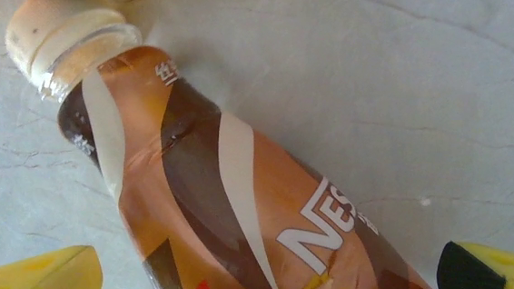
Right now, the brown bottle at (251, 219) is 2.4 centimeters from the gripper tips.
